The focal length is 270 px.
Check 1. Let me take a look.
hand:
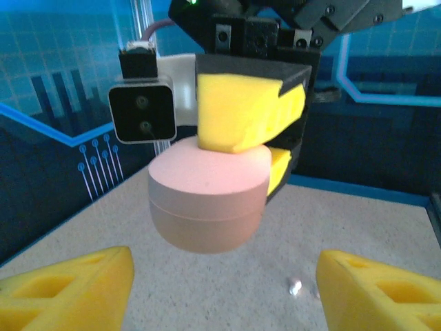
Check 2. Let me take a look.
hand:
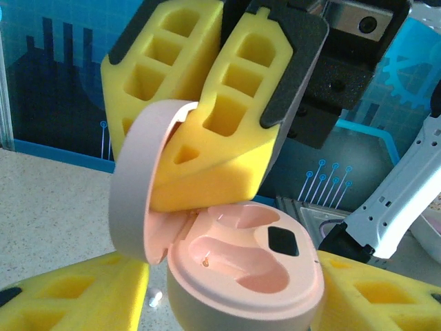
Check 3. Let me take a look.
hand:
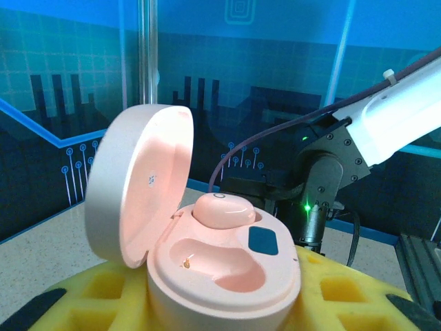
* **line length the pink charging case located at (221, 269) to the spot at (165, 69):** 77 cm
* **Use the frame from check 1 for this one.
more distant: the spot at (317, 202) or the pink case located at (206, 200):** the spot at (317, 202)
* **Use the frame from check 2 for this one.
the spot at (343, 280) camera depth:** 6 cm
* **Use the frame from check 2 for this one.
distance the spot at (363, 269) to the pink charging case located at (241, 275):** 3 cm
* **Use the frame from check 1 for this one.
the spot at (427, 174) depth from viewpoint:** 59 cm
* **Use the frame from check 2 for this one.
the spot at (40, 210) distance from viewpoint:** 49 cm
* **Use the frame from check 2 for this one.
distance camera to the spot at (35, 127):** 67 cm
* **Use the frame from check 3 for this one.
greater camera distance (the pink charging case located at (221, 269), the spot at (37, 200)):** the spot at (37, 200)
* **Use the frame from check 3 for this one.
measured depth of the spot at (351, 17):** 55 cm
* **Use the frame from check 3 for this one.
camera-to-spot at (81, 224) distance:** 57 cm
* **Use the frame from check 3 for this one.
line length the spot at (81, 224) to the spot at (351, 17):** 72 cm
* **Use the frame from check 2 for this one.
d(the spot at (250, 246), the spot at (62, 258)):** 44 cm
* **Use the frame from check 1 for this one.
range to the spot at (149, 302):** 40 cm
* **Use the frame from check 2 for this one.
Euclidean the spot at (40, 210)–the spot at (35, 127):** 30 cm
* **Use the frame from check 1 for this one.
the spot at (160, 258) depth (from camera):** 47 cm
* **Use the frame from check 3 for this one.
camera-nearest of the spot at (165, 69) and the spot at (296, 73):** the spot at (296, 73)
